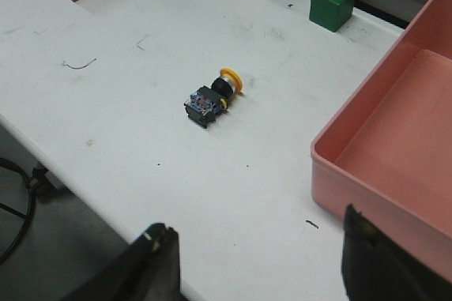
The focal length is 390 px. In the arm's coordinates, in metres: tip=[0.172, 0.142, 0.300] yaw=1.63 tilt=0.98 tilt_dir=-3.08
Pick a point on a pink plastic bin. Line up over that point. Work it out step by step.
Pink plastic bin: pixel (412, 152)
Spot straight below the gripper: below the image
Error right in the image ≈ 0.182 m
Error up in the image ≈ 0.217 m
Image right, in the arm's axes = (cos(yaw), sin(yaw)) = (cos(1.63), sin(1.63)) = (-0.059, 0.998)
Image up, in the arm's axes = (-sin(yaw), cos(yaw)) = (-0.998, -0.059)
Move = error right × image right + error up × image up = 0.182 × (-0.059, 0.998) + 0.217 × (-0.998, -0.059) = (-0.227, 0.169) m
New position = tip + move = (0.172, 0.142) + (-0.227, 0.169) = (-0.055, 0.311) m
Distance to move = √((-0.227)² + 0.169²) = 0.283 m
Already lined up (within 0.02 m)? 0.283 ≥ 0.02, so no
